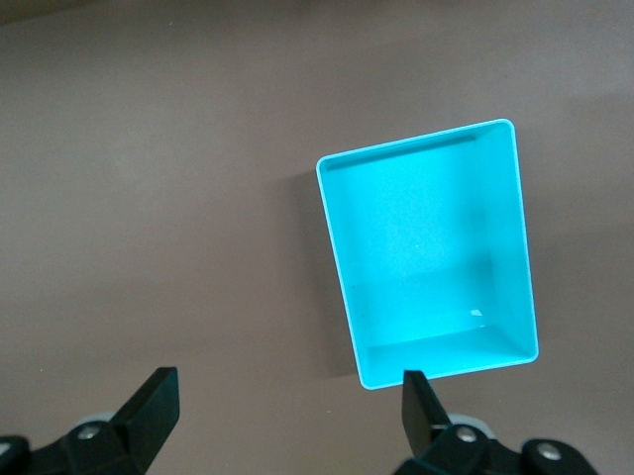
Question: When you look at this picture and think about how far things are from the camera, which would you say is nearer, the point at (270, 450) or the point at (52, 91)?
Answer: the point at (52, 91)

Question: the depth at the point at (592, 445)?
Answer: 0.623 m

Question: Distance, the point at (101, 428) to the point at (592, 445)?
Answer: 0.779 m

